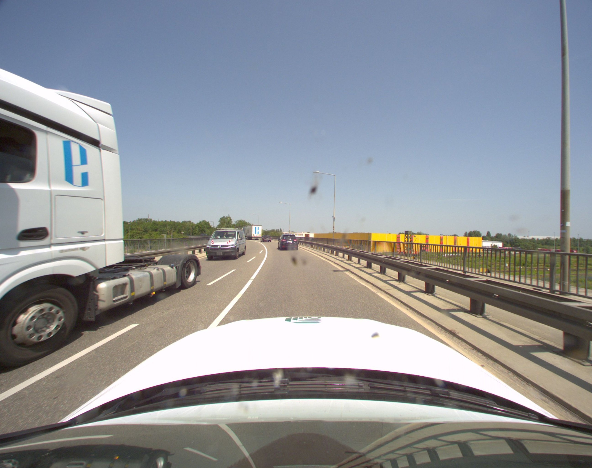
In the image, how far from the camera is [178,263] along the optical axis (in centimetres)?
611

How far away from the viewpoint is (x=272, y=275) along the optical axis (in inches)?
317

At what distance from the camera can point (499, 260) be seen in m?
6.44

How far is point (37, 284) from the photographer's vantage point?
2.72 meters

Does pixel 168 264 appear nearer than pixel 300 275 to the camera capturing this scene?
Yes

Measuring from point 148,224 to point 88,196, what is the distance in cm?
135

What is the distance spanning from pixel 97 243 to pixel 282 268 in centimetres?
683

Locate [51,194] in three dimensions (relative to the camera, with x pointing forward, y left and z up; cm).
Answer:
(292, 328, 50)

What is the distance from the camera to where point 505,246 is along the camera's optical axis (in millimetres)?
6156

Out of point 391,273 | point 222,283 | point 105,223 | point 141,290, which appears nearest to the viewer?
point 105,223

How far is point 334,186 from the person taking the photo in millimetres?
26191

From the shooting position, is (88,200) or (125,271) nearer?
(88,200)

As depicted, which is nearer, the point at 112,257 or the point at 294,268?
the point at 112,257

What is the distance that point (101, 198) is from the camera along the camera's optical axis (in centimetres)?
364

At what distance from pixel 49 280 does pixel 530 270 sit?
9385mm

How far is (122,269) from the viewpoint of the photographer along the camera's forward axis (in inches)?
160

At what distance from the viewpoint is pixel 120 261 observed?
4.01 meters

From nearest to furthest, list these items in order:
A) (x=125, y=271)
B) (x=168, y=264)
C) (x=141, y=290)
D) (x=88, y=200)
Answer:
(x=88, y=200) → (x=125, y=271) → (x=141, y=290) → (x=168, y=264)

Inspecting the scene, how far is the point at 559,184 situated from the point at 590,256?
1812mm

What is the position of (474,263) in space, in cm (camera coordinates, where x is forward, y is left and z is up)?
(711, -560, -96)

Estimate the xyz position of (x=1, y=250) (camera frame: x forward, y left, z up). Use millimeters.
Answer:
(2505, 3383, -196)

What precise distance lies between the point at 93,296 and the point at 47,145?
220 centimetres

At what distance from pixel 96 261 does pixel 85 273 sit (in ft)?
0.68
